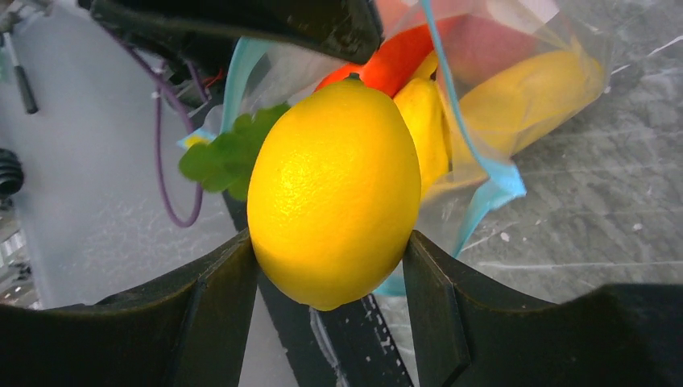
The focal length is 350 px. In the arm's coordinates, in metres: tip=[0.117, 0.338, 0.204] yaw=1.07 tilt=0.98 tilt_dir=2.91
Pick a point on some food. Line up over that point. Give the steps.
Food: at (333, 203)
Where the gripper would land: (334, 235)
Offset right in the picture ≈ 0.017 m
Offset up in the picture ≈ 0.014 m
Picture right, in the arm's axes = (cos(yaw), sin(yaw)) = (cos(1.07), sin(1.07)) = (0.480, 0.877)
Picture up, in the arm's axes = (-sin(yaw), cos(yaw)) = (-0.877, 0.480)
Move = offset right * picture right + offset up * picture up = 0.017 * (0.480, 0.877) + 0.014 * (-0.877, 0.480) = (-0.004, 0.022) m
Target = tip + move = (0.117, 0.338) + (-0.004, 0.022) = (0.113, 0.360) m
Length of the move = sqrt((-0.004)^2 + 0.022^2) = 0.022 m
Lined up before the move (within 0.02 m)? 0.022 >= 0.02, so no
